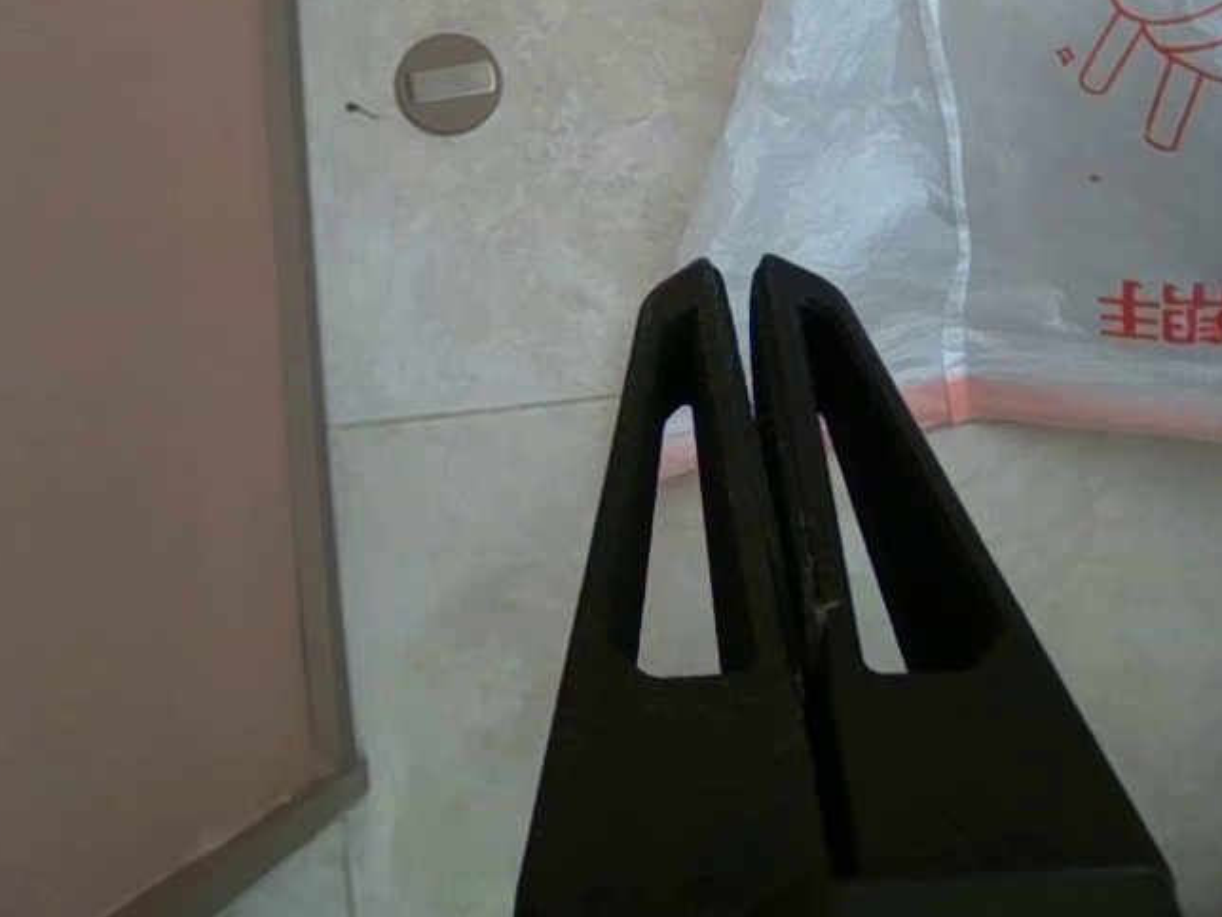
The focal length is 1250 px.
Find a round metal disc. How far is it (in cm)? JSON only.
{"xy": [448, 80], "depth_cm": 69.7}
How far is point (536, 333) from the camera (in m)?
0.67
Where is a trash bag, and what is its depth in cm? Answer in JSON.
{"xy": [1038, 143], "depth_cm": 57.5}
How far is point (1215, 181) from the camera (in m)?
0.53
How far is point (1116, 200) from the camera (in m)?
0.56
